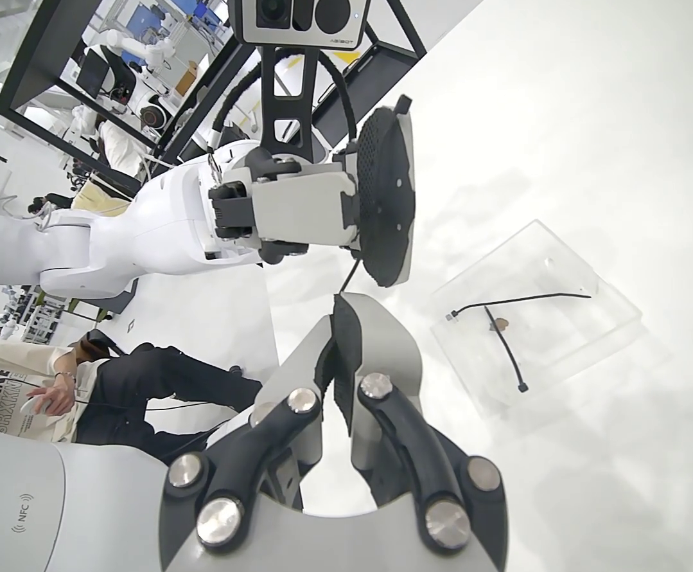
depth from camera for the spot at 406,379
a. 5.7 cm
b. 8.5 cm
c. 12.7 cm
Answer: b
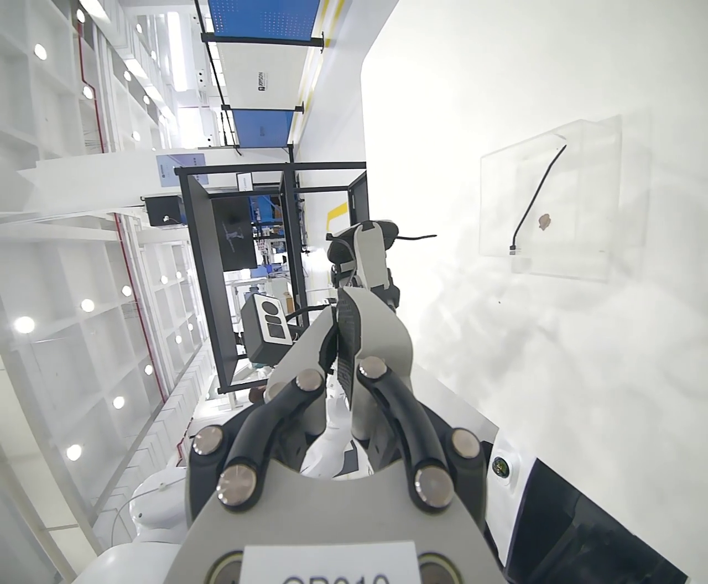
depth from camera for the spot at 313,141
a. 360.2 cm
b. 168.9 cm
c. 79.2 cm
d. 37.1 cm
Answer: a
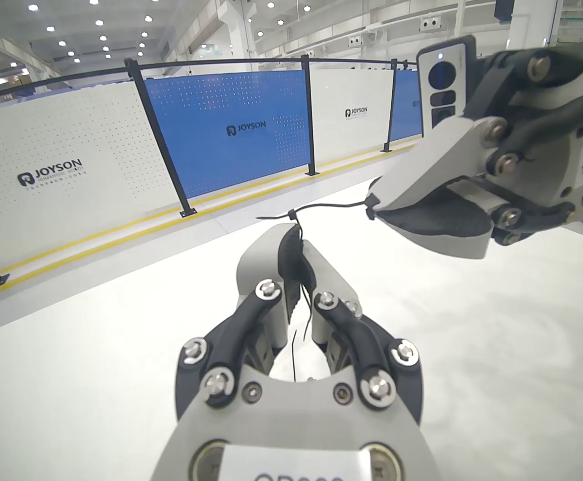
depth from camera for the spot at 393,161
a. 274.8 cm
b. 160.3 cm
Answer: a
